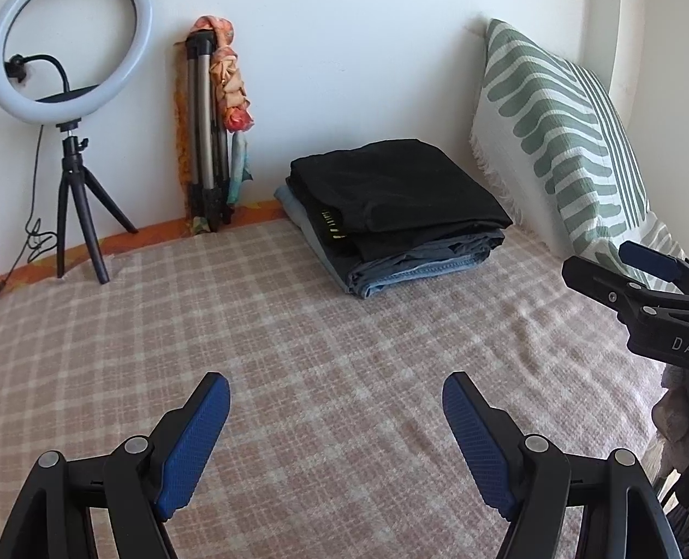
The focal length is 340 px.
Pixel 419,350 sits 32 cm from the camera.
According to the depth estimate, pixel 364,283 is 37 cm from the camera.
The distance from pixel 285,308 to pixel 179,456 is 29 cm.
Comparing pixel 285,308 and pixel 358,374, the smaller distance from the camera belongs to pixel 358,374.
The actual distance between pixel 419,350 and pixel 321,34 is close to 49 cm.
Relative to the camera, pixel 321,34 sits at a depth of 44 cm.
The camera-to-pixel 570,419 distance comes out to 26 cm.
